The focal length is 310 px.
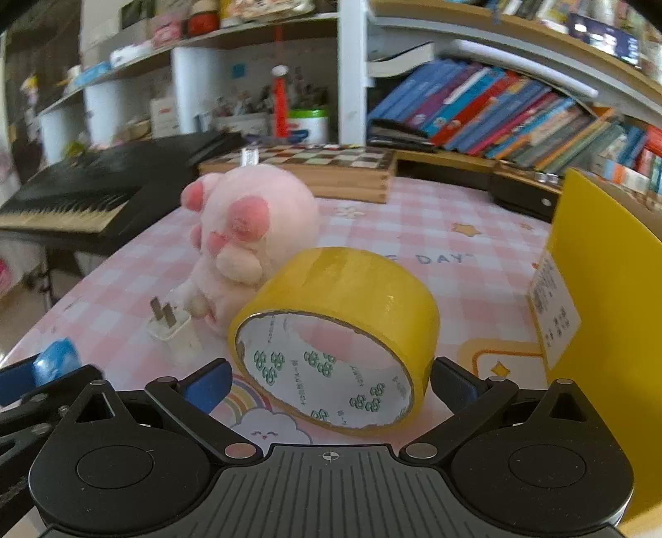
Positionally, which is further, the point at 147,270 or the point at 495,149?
the point at 495,149

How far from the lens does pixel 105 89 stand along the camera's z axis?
61.9cm

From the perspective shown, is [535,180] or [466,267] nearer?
[466,267]

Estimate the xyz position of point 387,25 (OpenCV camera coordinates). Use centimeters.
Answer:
(10.9, -52.1, 44.3)

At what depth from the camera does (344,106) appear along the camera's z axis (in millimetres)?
451

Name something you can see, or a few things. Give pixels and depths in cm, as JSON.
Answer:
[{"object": "white plug", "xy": [172, 327], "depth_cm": 16.5}, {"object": "pink plush toy", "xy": [253, 224], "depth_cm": 13.8}, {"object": "checked table", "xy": [435, 232], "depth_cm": 32.5}]

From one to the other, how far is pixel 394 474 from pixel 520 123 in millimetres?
632

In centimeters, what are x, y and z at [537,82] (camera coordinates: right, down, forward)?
(38.6, -38.7, 39.0)

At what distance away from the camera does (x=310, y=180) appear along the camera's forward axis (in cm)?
39.0

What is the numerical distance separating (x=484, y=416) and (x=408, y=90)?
0.585 m

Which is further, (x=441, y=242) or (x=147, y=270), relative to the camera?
(x=441, y=242)

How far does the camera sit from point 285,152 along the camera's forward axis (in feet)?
1.438

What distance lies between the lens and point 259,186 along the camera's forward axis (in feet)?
0.491

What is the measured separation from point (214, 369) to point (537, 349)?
20.8 cm

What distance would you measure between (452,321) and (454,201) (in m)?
0.263

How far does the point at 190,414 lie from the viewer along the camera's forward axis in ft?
0.222

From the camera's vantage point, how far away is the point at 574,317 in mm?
145

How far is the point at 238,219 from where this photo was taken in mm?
139
